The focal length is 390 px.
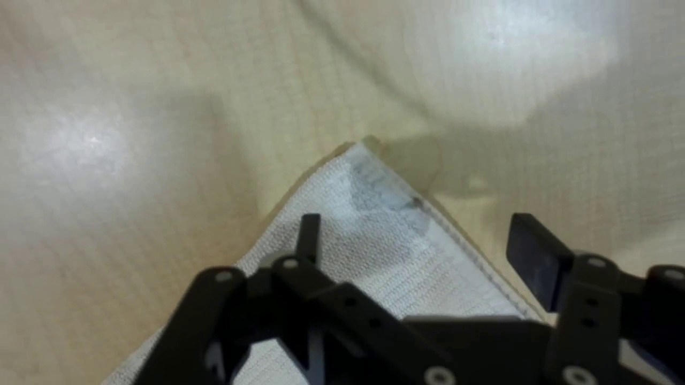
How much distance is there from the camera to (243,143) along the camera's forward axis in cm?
20.2

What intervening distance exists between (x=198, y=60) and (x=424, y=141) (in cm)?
12.1

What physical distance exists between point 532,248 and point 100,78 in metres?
0.204

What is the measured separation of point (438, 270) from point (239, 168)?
0.124 meters

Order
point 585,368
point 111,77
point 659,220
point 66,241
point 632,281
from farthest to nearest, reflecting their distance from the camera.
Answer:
point 659,220, point 66,241, point 111,77, point 632,281, point 585,368

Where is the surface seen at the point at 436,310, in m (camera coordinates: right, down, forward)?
(0.054, 0.069, 0.232)

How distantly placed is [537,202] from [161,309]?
0.225 meters

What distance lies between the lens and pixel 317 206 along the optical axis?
20.6 centimetres

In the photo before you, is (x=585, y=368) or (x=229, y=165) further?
(x=229, y=165)

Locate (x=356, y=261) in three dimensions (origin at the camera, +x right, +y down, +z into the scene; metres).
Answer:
(0.007, 0.038, 0.222)

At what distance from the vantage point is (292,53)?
7.53 inches

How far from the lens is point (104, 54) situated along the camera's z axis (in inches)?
7.23

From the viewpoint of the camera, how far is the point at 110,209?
20.5cm

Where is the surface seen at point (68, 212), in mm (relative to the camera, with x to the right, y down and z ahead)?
(-144, 10, 204)

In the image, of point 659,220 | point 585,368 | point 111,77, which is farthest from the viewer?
point 659,220

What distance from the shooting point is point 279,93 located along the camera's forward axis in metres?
0.196

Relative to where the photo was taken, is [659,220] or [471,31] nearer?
[471,31]

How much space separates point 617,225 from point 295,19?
22.0cm

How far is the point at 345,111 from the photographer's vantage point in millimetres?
202

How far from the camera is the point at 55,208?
0.664ft

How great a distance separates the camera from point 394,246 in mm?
221

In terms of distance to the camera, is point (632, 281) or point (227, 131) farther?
point (227, 131)

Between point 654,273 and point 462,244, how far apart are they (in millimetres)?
116
